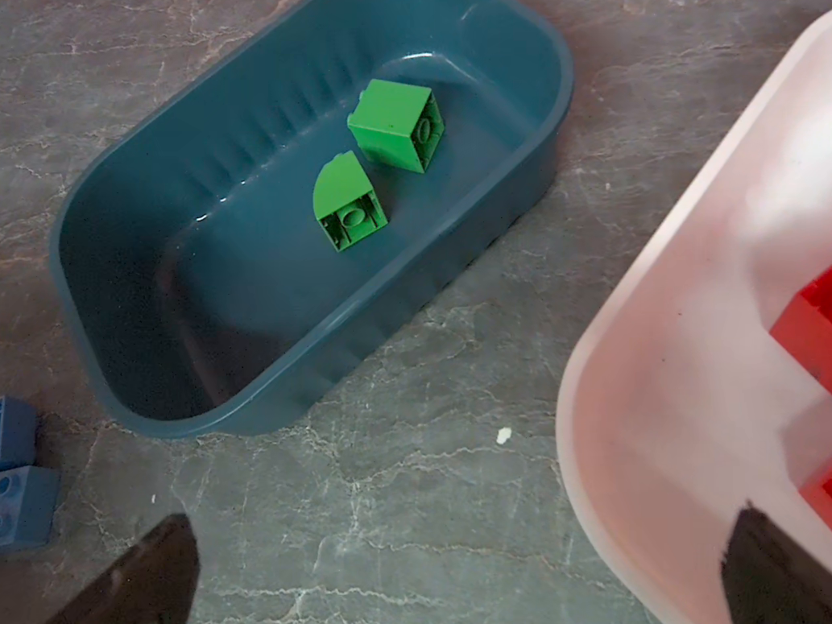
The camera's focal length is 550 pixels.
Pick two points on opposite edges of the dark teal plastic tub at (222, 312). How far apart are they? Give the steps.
True span ~ 24.3 cm
Opposite edges: (92, 383), (517, 2)
Span in the image = sqrt((517 - 92)**2 + (383 - 2)**2) = 571 px
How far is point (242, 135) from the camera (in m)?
0.32
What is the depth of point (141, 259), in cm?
30.1
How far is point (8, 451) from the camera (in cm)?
26.9
